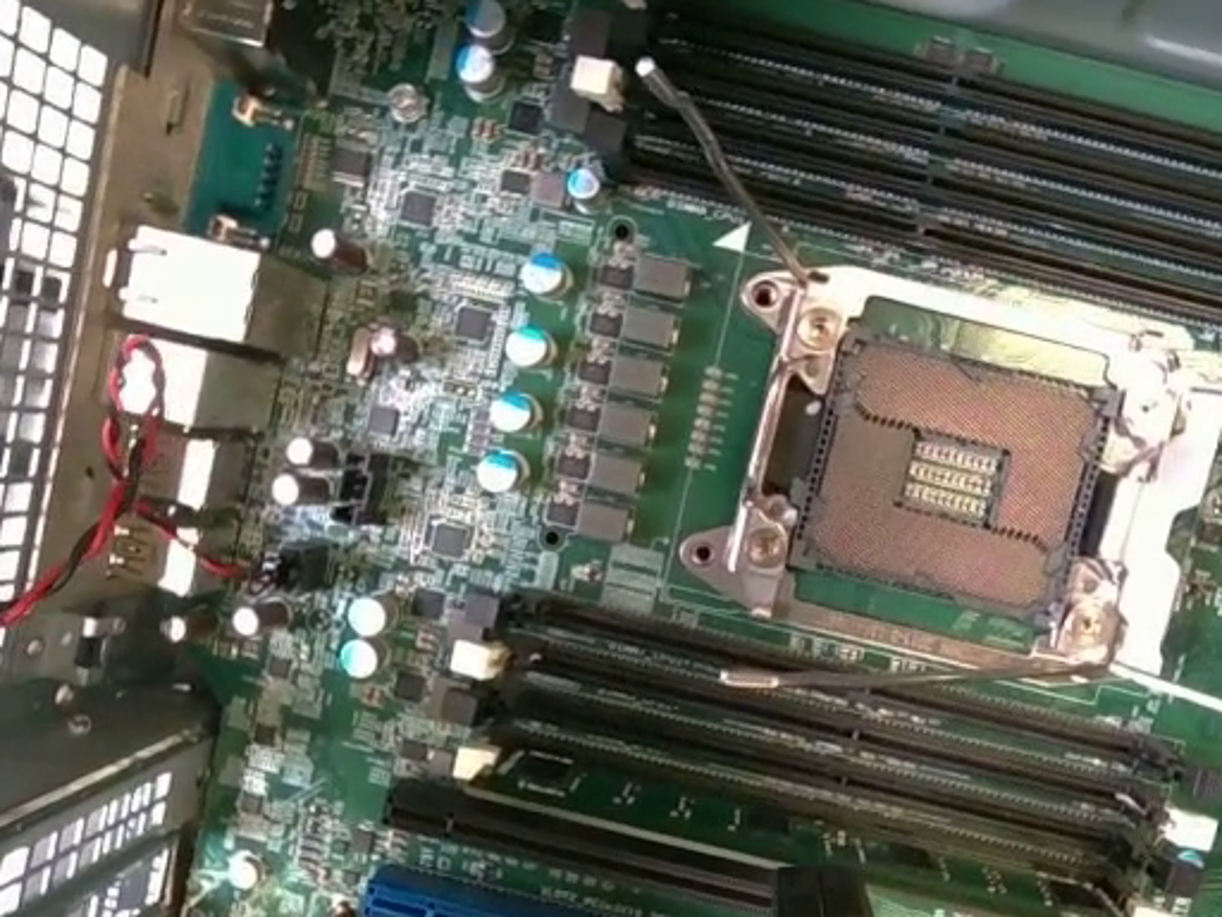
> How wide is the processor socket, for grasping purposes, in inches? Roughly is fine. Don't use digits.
three inches
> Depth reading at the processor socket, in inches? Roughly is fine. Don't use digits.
eight inches
